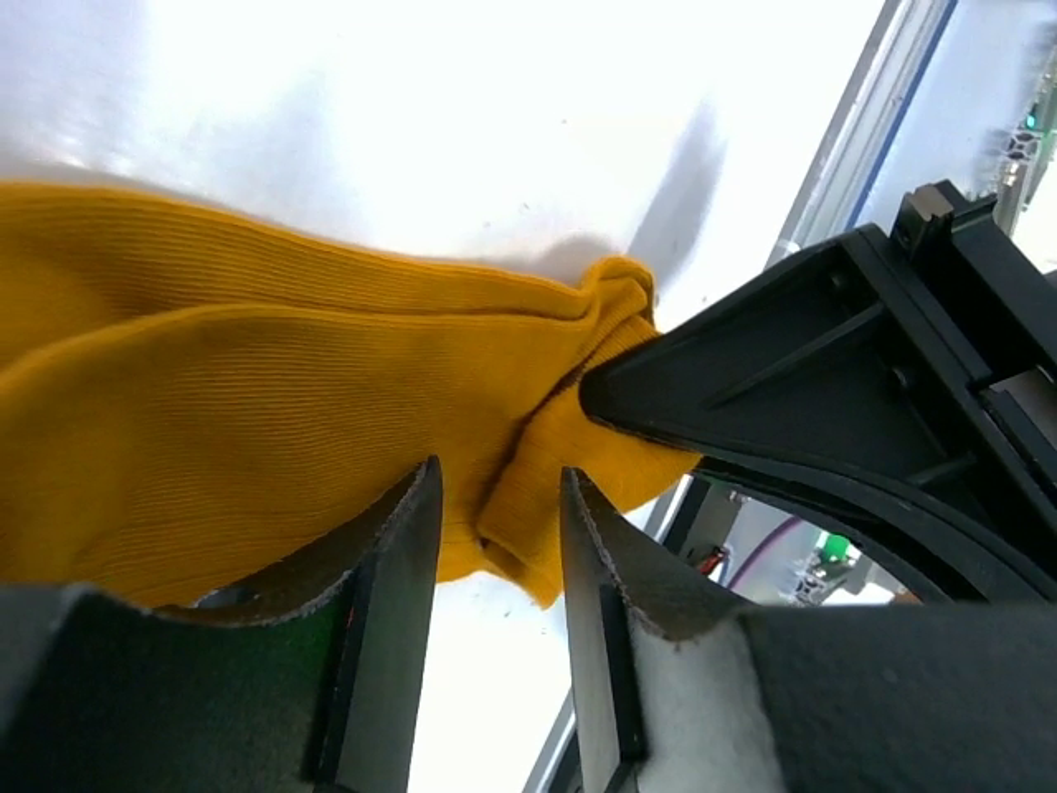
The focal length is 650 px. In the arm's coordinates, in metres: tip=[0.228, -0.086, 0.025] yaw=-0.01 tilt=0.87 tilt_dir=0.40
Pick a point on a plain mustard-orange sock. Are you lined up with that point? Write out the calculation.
Plain mustard-orange sock: pixel (222, 380)
Going straight down, the gripper lands at: (452, 447)
Gap right in the picture ≈ -0.049 m
Gap up in the picture ≈ 0.041 m
Picture right, in the arm's axes = (cos(yaw), sin(yaw)) = (cos(-0.01), sin(-0.01)) = (1.000, -0.010)
Picture up, in the arm's axes = (-sin(yaw), cos(yaw)) = (0.010, 1.000)
Move = gap right × picture right + gap up × picture up = -0.049 × (1.000, -0.010) + 0.041 × (0.010, 1.000) = (-0.049, 0.041) m
Target = tip + move = (0.228, -0.086) + (-0.049, 0.041) = (0.179, -0.045) m
Length of the move = √((-0.049)² + 0.041²) = 0.064 m
Lined up (within 0.02 m)? 0.064 ≥ 0.02, so no
